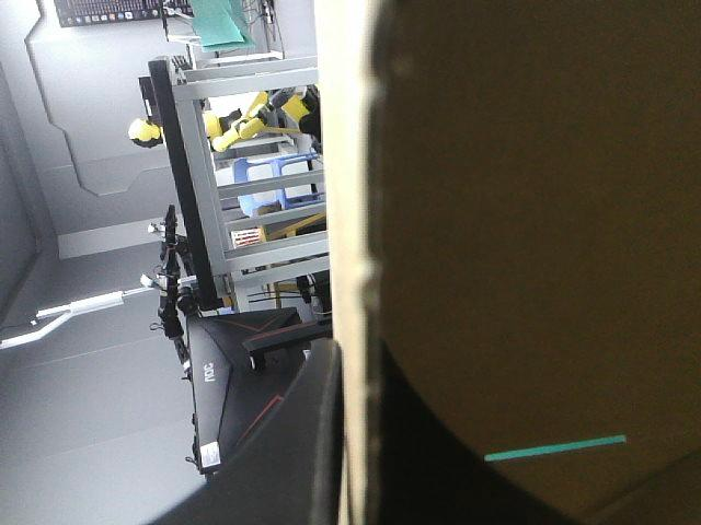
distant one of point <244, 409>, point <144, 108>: point <144, 108>
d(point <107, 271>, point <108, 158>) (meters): 1.12
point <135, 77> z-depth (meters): 5.01
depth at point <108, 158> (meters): 5.25
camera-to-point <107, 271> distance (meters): 4.97
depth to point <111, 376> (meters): 3.52
